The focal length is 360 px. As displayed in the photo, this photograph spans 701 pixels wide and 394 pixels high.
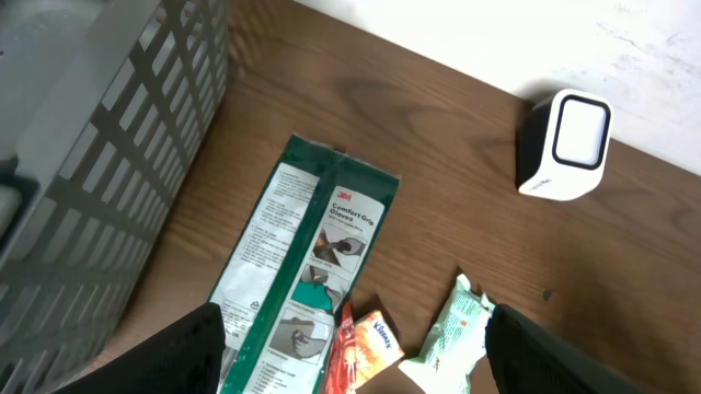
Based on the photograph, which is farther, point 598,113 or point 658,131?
point 658,131

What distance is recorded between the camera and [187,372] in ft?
0.257

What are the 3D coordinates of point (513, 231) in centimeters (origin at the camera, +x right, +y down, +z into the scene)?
(20.7, 4.4, 46.1)

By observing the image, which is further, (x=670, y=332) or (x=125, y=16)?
(x=670, y=332)

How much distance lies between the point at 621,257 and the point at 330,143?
42.9 cm

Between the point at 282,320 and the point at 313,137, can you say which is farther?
the point at 313,137

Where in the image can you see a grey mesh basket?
(99,164)

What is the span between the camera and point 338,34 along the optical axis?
0.485m

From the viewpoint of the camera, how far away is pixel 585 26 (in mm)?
398

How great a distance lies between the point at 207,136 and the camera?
16.06 inches

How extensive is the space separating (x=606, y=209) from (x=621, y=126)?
128mm

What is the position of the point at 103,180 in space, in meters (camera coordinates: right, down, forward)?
(-0.128, -0.009, 0.181)

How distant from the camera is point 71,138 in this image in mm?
128

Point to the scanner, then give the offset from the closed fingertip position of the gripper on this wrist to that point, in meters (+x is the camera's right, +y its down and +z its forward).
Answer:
(565, 147), offset (0.258, -0.094, 0.332)

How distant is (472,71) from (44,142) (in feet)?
1.647

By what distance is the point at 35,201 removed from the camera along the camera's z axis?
0.120m

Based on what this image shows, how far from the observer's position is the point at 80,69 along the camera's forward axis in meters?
0.131

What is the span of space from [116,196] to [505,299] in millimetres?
416

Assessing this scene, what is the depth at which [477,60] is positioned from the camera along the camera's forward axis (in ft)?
1.599
